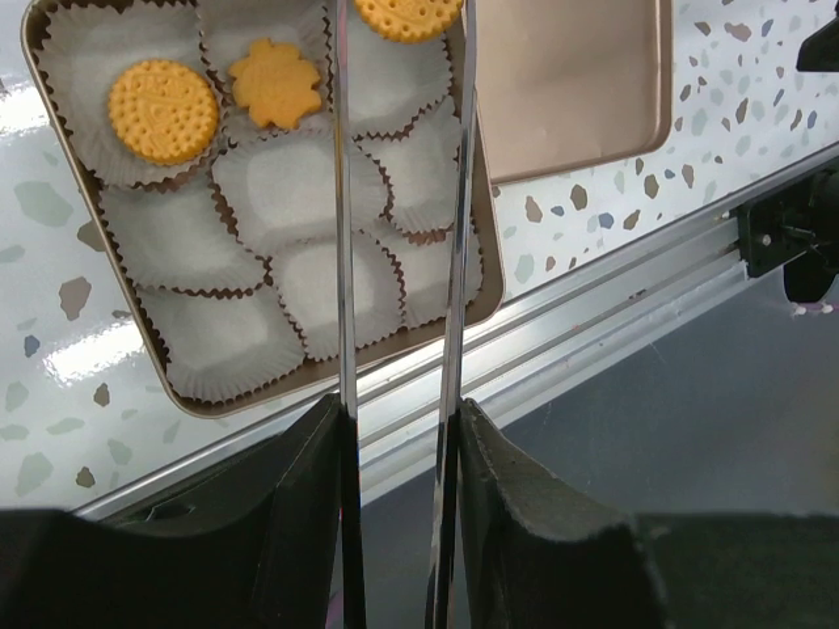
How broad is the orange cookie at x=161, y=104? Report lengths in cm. 4.8 centimetres
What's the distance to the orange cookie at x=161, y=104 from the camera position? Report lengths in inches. 9.2 inches
